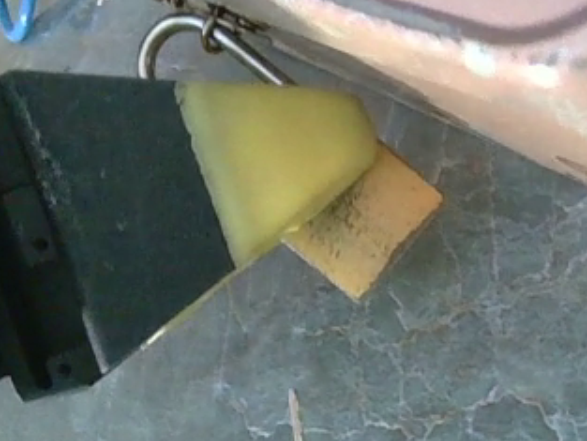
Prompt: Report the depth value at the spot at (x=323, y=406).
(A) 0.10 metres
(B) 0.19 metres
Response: B

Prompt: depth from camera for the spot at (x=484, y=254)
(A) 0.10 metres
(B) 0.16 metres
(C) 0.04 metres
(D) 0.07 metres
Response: B

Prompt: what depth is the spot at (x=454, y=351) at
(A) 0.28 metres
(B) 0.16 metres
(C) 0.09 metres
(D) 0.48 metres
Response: B

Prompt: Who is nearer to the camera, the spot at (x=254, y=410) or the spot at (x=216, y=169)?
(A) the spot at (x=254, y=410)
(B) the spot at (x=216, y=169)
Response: B

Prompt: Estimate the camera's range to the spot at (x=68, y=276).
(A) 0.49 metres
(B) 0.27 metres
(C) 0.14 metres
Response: C

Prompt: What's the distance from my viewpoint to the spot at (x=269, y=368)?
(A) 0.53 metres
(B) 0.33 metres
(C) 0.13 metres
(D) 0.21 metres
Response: D

